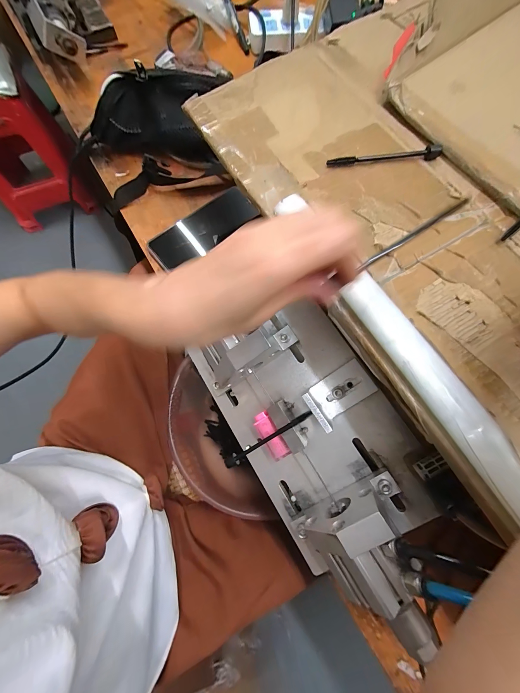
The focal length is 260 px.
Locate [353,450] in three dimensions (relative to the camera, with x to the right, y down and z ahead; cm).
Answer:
(9.4, 10.4, 26.3)

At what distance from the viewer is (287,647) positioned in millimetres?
583

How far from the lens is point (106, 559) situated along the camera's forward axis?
28.8 centimetres

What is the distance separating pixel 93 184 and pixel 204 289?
1537 mm

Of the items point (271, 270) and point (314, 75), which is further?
point (314, 75)

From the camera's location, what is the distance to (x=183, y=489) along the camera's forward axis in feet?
1.610

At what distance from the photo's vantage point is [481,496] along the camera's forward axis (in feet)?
0.547

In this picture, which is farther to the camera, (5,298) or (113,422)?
(113,422)

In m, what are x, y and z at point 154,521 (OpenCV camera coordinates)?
(-0.142, 0.236, 0.354)

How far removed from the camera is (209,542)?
16.85 inches

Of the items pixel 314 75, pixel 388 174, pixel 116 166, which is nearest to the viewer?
pixel 388 174

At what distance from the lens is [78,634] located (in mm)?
253

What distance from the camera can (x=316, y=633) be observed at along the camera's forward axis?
594 mm

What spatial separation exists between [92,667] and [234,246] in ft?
1.322

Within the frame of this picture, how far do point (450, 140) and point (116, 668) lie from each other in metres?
0.596

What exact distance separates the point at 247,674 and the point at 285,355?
67.9cm

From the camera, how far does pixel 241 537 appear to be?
1.403ft

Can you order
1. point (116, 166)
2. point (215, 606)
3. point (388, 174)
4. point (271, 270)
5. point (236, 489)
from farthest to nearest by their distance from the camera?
point (236, 489)
point (116, 166)
point (215, 606)
point (388, 174)
point (271, 270)

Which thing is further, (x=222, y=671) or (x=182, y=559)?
(x=222, y=671)

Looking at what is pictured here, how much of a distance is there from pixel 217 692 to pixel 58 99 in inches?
42.69

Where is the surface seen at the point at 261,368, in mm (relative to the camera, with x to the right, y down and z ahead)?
(2, 25, 295)

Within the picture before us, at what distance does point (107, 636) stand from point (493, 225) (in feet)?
1.730

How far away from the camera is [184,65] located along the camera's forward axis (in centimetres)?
44.7
